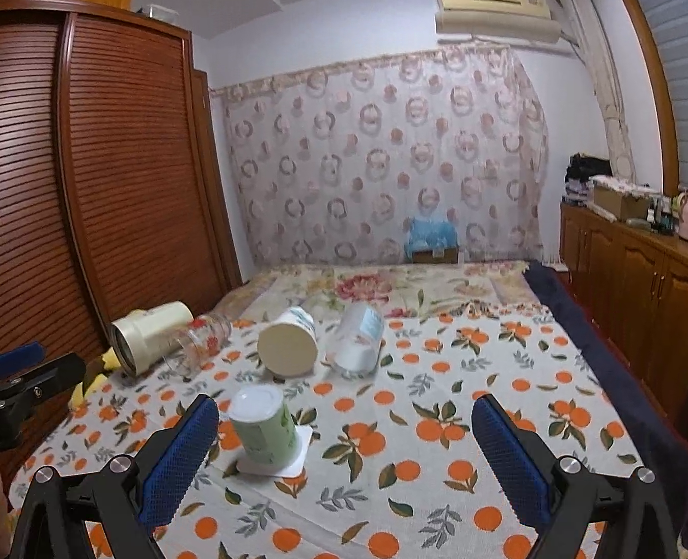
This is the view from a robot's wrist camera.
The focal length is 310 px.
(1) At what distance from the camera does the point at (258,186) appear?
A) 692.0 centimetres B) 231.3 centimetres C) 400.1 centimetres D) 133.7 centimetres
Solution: B)
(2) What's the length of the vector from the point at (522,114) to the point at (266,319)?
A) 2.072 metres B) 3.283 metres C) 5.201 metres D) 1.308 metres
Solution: A)
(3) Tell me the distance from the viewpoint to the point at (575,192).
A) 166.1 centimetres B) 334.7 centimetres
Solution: A)
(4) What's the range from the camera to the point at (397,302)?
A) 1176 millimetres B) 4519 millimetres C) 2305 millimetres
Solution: A)
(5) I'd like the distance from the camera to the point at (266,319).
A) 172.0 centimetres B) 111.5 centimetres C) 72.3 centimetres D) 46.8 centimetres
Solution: B)
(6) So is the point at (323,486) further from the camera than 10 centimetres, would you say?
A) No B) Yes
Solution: B)
